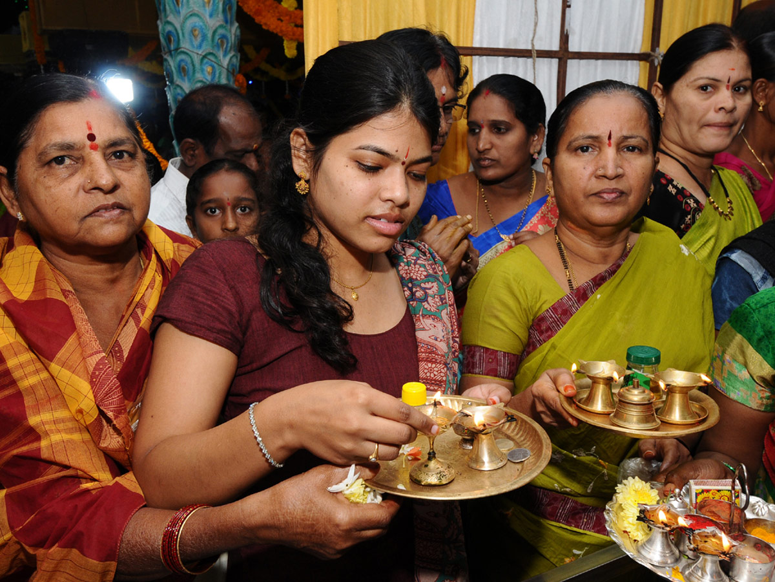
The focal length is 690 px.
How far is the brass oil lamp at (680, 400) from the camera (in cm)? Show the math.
Opposite edges: (653, 378), (709, 378)
Actual size ≈ 5.8 cm
Apparent size = 709 - 653 = 56 px
Distance = focal length * actual size / apparent size = 690 * 5.8 / 56 = 71.5 cm
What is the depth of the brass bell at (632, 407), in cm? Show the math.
Opposite edges: (635, 378), (635, 429)
Actual size ≈ 5.1 cm
Apparent size = 429 - 378 = 51 px
Distance = focal length * actual size / apparent size = 690 * 5.1 / 51 = 69.0 cm
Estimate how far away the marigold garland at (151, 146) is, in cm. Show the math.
Opposite edges: (135, 124), (167, 167)
Actual size ≈ 7.1 cm
Apparent size = sqrt((167 - 135)^2 + (167 - 124)^2) = 54 px
Distance = focal length * actual size / apparent size = 690 * 7.1 / 54 = 90.7 cm
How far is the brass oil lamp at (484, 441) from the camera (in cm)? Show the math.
Opposite edges: (481, 405), (481, 470)
Actual size ≈ 6.0 cm
Apparent size = 470 - 405 = 65 px
Distance = focal length * actual size / apparent size = 690 * 6.0 / 65 = 63.7 cm
